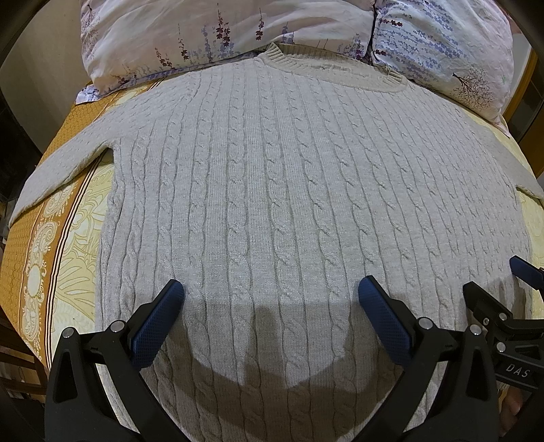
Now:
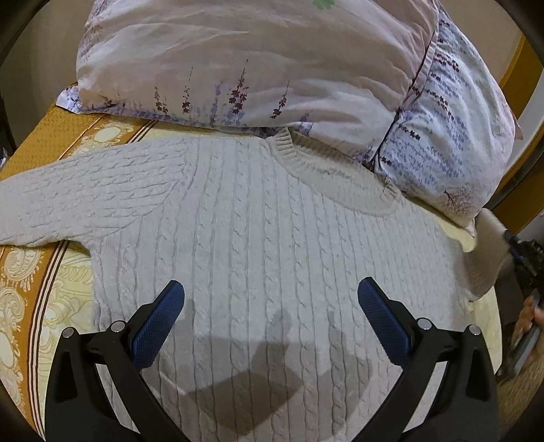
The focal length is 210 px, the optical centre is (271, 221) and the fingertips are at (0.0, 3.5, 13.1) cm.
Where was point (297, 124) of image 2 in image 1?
[280, 37]
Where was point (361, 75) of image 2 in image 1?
out of view
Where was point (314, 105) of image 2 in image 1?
[287, 18]
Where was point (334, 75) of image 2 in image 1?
out of view
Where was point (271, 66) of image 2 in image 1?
[240, 1]
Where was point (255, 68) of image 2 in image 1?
[227, 6]
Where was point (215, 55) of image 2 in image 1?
[193, 9]
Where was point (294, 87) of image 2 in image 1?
[266, 11]
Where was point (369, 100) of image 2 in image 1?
[337, 3]
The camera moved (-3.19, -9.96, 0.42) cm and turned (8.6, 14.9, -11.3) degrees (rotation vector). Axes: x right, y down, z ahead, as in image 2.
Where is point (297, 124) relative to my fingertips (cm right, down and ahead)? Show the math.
In image 1: (280, 37)
Lens distortion: too large to triangulate
Estimated depth ≈ 24.2 cm
Right of the camera ≈ 3.3 cm
Down from the camera ≈ -12.1 cm
Offset = (right, down, depth) − fingertips = (3.3, -12.1, 24.2) − (0.0, 3.5, 13.1) = (3.3, -15.6, 11.1) cm
Would the fingertips close on that exact spot? no
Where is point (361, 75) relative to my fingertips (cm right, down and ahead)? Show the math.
In image 1: out of view, so can't triangulate
Estimated depth ≈ 20.2 cm
Right of the camera ≈ 11.5 cm
Down from the camera ≈ -18.6 cm
Offset = (right, down, depth) − fingertips = (11.5, -18.6, 20.2) − (0.0, 3.5, 13.1) = (11.5, -22.1, 7.1) cm
Would the fingertips close on that exact spot? no
